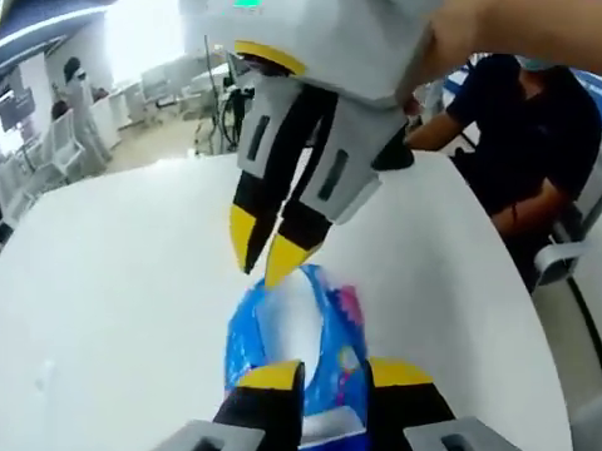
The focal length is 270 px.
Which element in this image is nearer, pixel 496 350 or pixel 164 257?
pixel 496 350

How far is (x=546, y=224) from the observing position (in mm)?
477

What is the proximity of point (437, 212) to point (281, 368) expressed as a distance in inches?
12.10

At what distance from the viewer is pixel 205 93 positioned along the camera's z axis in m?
1.876

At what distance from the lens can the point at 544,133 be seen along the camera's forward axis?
1.388 feet

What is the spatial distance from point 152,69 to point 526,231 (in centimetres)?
472.9

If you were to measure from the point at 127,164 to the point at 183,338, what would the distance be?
3.233 m

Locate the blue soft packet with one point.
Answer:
[301,347]

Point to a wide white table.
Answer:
[112, 321]

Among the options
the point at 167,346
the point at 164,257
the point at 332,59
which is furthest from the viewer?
the point at 164,257

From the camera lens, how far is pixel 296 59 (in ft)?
0.227

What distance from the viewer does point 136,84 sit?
10.448 ft

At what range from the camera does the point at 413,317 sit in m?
0.217

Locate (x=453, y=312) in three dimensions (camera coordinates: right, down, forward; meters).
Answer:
(0.145, 0.083, 0.214)

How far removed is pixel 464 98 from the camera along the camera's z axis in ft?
2.085

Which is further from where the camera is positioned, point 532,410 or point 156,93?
point 156,93

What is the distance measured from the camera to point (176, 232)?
334 millimetres

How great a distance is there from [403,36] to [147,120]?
4735mm

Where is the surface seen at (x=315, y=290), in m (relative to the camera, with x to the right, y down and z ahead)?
(0.010, 0.046, 0.184)
